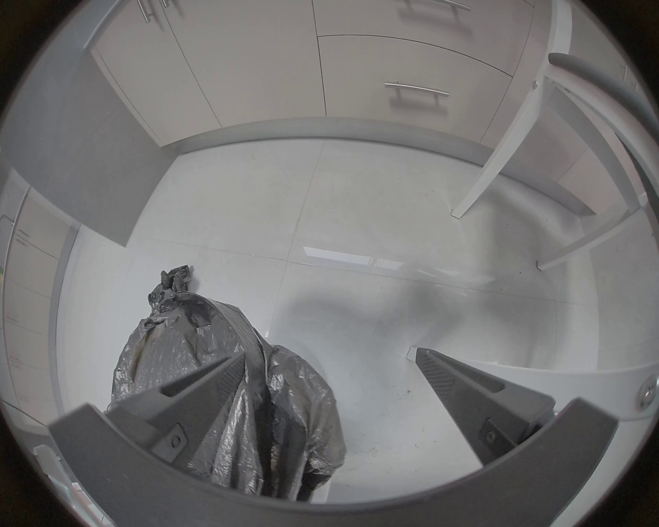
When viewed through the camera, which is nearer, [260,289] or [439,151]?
[260,289]

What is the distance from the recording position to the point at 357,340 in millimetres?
335

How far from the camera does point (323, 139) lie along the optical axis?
54.3cm

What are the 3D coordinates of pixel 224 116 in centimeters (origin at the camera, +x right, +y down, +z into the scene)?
(-34.4, -48.4, 42.8)

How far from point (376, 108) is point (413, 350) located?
0.588 meters

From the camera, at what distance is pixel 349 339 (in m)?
0.336

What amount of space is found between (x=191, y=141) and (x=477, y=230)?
1.130 m

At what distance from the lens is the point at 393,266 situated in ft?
1.239

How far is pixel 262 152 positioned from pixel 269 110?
0.161 m

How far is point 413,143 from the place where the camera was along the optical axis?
0.487 metres

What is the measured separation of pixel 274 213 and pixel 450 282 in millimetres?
464

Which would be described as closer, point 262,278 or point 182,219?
point 262,278

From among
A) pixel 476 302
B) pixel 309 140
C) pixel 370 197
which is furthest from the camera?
pixel 309 140

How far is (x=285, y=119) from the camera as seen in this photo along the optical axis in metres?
0.475

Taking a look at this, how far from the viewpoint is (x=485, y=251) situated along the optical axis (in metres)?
0.367

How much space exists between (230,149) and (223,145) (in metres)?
0.067

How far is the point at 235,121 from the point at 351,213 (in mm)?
505

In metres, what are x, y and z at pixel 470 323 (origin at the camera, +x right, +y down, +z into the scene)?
(0.316, 0.134, 0.319)

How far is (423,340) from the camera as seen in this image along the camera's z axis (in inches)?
12.65

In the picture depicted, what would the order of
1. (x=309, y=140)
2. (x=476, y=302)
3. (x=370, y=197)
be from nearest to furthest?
(x=476, y=302) < (x=370, y=197) < (x=309, y=140)

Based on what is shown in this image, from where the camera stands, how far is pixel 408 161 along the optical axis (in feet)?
1.578

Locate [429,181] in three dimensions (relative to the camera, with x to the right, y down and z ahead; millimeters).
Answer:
(297, -240, 451)
